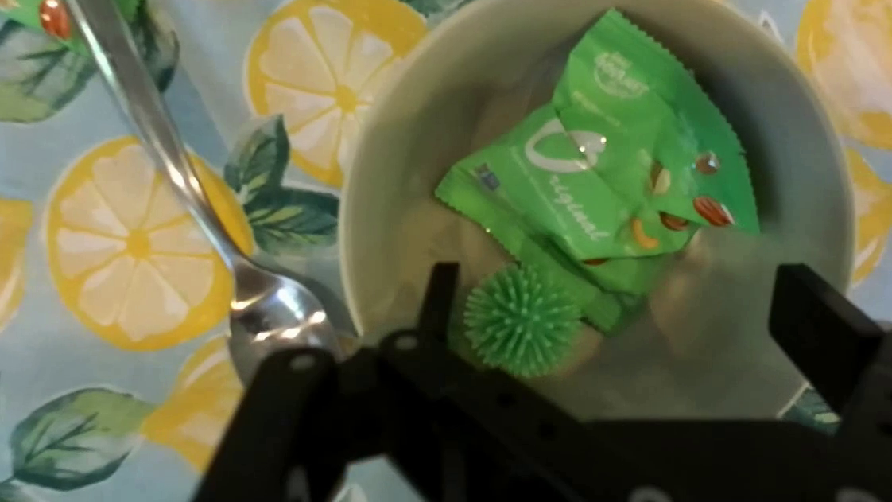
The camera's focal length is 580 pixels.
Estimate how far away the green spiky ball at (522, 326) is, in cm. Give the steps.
Physical size ≈ 3.9 cm
Opposite edges: (481, 285), (559, 363)
Size in pixels = √((559 - 481)² + (363 - 285)²) = 110 px
Depth = focal length × physical size / size in pixels = 580 × 3.9 / 110 = 20.6 cm
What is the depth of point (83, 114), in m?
0.218
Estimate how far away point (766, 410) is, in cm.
16.8
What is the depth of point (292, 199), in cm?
22.2
